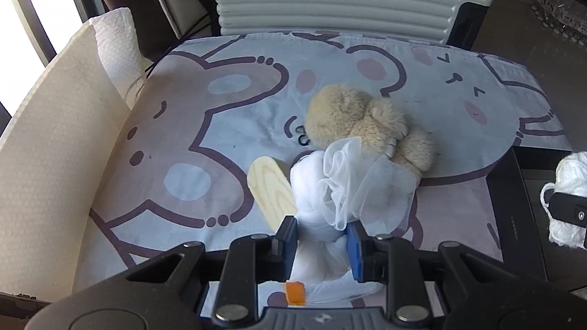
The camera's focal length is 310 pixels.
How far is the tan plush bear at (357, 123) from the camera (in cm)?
33.6
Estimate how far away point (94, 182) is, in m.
0.333
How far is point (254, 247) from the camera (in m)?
0.094
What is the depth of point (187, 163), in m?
0.350
